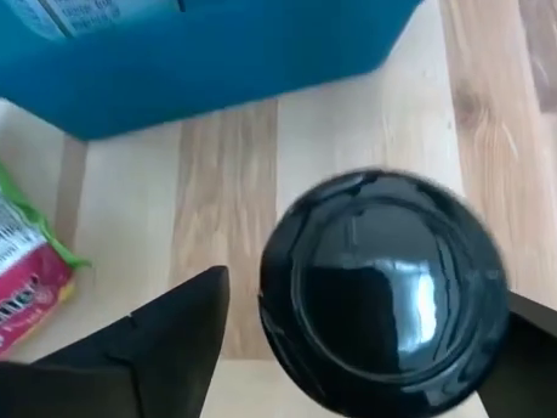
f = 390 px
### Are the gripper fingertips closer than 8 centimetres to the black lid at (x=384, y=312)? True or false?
True.

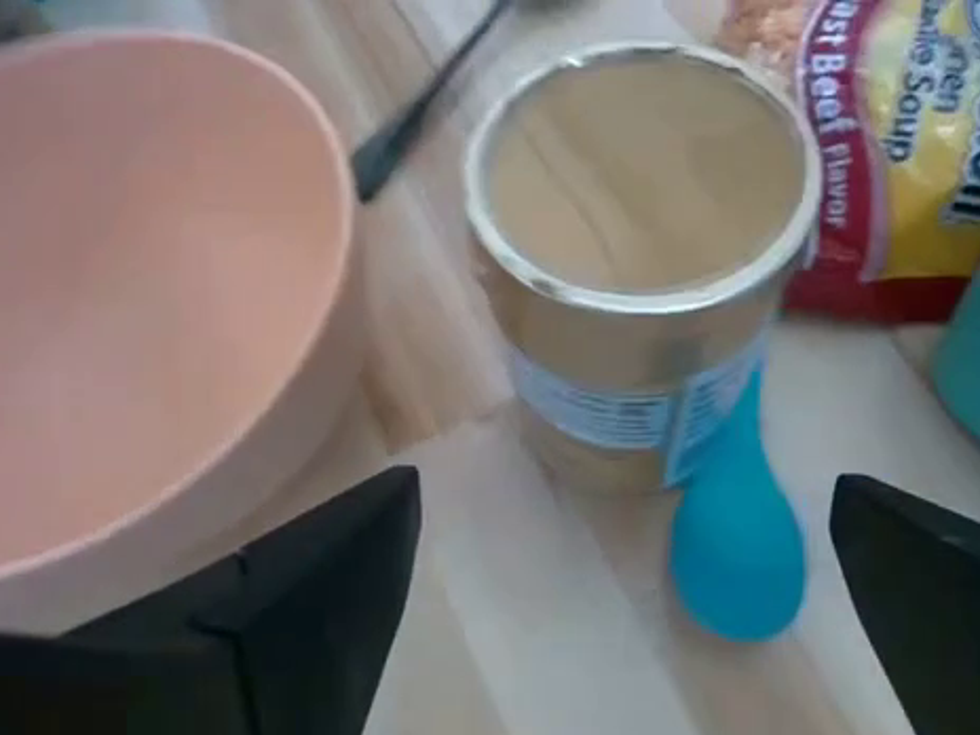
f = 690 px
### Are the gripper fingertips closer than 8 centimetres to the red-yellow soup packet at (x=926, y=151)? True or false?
False.

